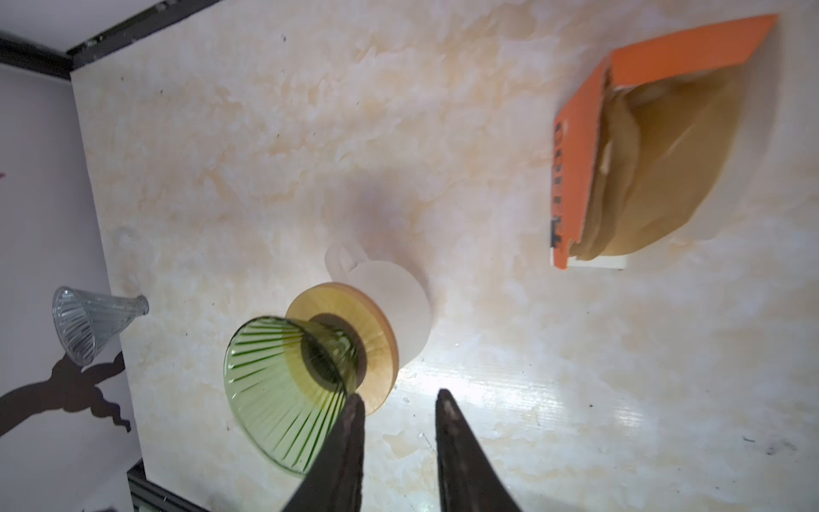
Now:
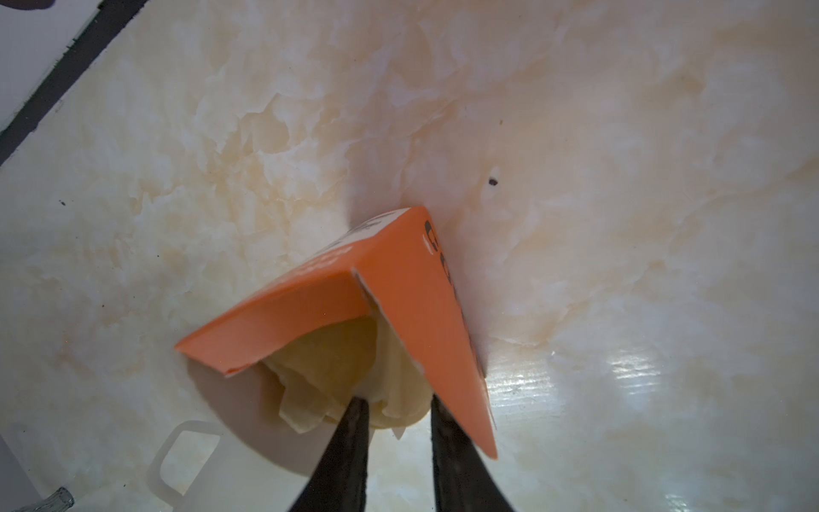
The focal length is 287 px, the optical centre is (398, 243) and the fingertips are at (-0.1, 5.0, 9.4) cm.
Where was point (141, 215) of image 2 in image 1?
[359, 64]
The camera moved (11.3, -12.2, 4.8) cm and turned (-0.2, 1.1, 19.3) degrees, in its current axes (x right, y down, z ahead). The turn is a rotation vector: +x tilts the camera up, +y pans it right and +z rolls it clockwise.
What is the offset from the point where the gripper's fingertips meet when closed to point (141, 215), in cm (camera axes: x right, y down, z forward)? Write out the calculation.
In image 1: (359, 64)
Lens distortion: small
Without the rotation = (359, 64) rotated by (0.2, -1.1, -19.3) degrees = (296, 86)
Disparity in x = 296 - 141 = 155 px
Pixels from centre = 296 - 398 = -102 px
Depth = (focal length · move right - pixels from centre · move ahead) / disparity = (287 · 11.3 - (-102) · 4.8) / 155 = (3243.1 - (-489.6)) / 155 = 3732.7 / 155 = 24.1 cm
Right of the camera ≈ -21.5 cm
Down from the camera ≈ -2.1 cm
From the fingertips = (right, down, depth) - fingertips = (-21.5, -2.1, 24.1) - (-0.1, 5.0, 9.4) = (-21.4, -7.1, 14.7) cm
Between the fingers? no
